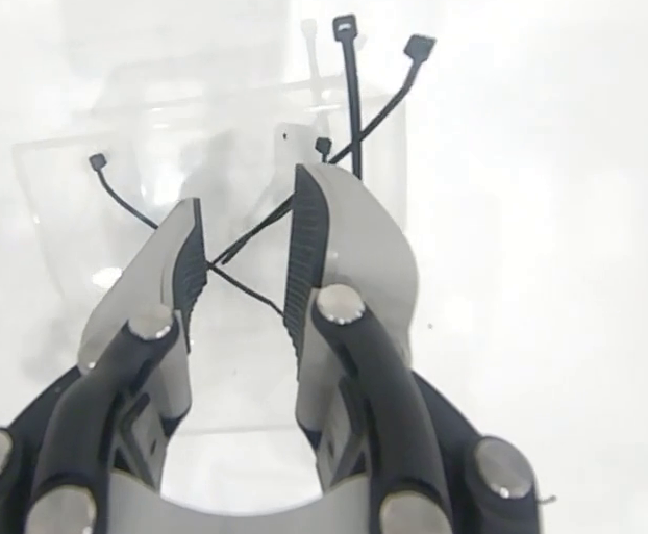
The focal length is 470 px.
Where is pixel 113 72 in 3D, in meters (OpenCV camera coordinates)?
(-0.064, -0.059, 0.126)

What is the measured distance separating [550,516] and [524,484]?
180 millimetres

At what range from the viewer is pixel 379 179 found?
15.2cm

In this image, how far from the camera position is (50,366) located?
0.173 metres

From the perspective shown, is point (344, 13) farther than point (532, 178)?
No

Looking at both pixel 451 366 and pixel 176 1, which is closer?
pixel 176 1

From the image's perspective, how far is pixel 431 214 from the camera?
0.524 ft

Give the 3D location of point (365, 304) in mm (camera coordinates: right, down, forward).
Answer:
(7, 6, 91)

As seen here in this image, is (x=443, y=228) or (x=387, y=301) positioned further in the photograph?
(x=443, y=228)

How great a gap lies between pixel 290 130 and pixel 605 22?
94 millimetres

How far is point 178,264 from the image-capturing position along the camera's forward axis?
102mm

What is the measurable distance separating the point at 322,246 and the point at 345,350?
0.083ft

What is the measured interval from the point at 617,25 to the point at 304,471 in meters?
0.191

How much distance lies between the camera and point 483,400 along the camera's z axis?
7.81 inches

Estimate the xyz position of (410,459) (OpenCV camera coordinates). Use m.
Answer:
(0.011, 0.026, 0.072)

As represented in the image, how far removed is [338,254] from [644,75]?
0.116 meters

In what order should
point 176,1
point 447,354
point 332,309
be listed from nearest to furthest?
point 332,309 → point 176,1 → point 447,354

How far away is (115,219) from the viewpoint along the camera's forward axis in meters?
0.148

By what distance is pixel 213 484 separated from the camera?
0.208 metres

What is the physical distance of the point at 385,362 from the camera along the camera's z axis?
0.083 meters

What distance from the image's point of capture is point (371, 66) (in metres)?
0.135

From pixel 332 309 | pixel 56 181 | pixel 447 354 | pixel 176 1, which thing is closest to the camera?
pixel 332 309

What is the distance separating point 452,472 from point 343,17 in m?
0.113
